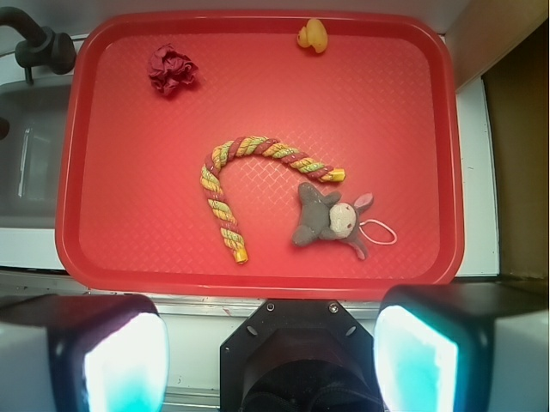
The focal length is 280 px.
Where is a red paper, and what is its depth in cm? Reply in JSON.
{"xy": [170, 69], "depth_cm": 28.2}
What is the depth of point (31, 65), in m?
0.301
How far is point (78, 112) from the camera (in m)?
0.298
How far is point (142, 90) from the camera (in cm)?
30.9
